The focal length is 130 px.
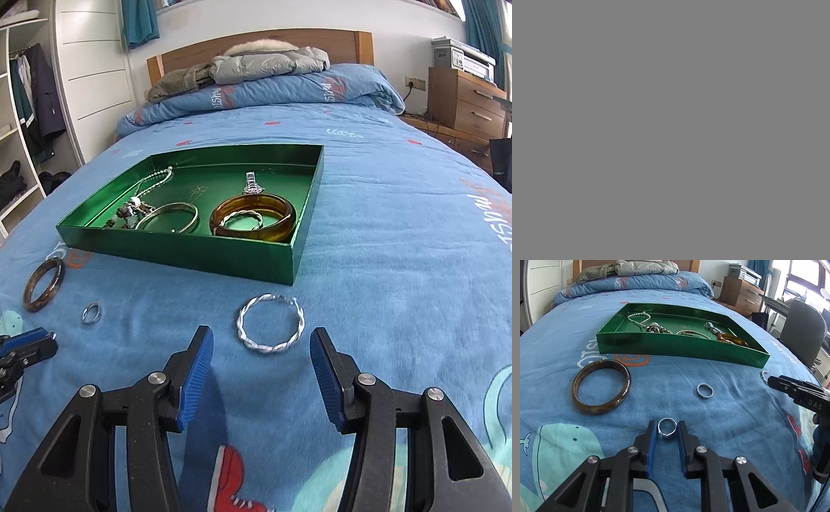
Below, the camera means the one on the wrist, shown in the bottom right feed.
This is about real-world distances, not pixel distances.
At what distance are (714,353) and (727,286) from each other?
1.947 metres

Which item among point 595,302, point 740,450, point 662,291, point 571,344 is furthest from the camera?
point 662,291

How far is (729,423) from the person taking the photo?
131mm

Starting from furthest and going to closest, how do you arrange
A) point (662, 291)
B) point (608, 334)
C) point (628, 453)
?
point (662, 291), point (608, 334), point (628, 453)

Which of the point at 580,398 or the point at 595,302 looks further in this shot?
the point at 595,302

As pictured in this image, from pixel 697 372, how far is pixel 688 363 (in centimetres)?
2.0

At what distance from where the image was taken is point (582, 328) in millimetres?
242

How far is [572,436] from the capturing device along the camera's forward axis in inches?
3.67

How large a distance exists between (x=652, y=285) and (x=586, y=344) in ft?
3.532

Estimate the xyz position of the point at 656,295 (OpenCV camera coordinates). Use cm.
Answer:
(-10.1, -53.4, 64.3)

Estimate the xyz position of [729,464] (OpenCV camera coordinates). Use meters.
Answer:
(0.034, 0.047, 0.065)

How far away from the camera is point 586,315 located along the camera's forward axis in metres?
0.314

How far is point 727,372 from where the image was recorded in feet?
0.612

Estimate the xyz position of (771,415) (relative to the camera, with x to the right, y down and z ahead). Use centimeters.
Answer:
(13.6, 4.0, 14.5)

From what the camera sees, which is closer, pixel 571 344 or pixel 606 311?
pixel 571 344

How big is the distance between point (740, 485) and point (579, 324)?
0.417 metres

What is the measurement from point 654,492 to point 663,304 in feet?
1.285

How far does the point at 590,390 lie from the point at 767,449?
218 mm

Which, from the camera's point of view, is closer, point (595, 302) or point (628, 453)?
point (628, 453)

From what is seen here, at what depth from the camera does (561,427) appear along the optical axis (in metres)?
0.094

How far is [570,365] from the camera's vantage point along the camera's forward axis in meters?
0.148

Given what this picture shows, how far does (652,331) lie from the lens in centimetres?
20.9

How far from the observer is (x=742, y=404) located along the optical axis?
0.151 meters
